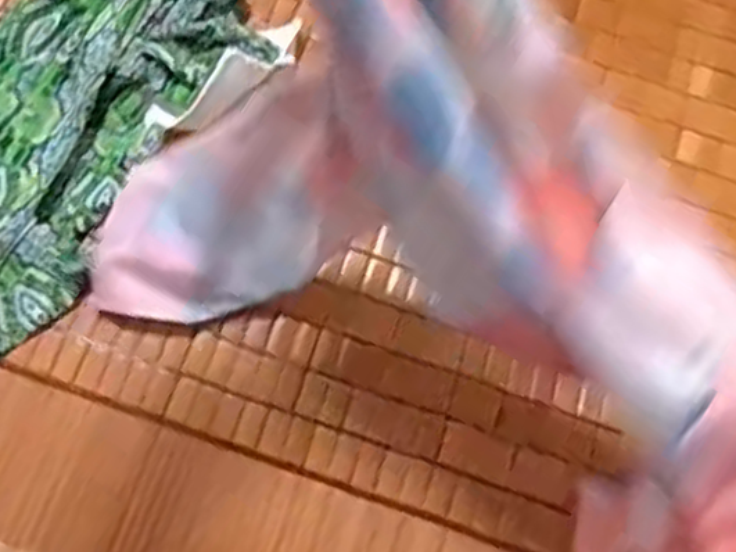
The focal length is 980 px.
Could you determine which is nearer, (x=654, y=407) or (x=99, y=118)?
(x=654, y=407)

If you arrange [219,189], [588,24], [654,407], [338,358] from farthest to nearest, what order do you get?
[588,24]
[338,358]
[219,189]
[654,407]

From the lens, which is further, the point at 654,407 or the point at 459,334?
the point at 459,334

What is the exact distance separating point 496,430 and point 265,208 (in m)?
0.246

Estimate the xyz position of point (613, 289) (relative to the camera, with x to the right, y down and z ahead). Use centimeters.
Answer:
(13.3, 0.5, 55.1)

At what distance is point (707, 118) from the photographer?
2.883 feet

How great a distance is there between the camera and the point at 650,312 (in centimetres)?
54.9

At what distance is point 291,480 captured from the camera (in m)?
0.765

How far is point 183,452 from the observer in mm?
768

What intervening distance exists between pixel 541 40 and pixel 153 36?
1.435 ft

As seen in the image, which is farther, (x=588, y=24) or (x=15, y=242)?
(x=588, y=24)

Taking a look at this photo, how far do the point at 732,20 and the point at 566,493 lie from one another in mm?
458

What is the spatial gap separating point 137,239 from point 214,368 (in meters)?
0.120

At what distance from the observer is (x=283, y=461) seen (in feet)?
2.524

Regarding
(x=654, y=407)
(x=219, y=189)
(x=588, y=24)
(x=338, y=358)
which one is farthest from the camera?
(x=588, y=24)

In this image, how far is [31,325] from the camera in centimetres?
76.6

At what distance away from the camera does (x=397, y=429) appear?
0.778 m

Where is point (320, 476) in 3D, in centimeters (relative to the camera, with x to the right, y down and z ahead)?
(-3.7, 14.7, 76.8)

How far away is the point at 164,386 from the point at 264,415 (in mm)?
81

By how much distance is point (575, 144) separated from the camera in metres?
0.483

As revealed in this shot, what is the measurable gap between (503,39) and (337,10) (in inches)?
3.17

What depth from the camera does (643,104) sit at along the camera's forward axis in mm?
879

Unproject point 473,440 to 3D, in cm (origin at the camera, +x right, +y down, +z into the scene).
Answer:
(7.8, 12.1, 77.8)
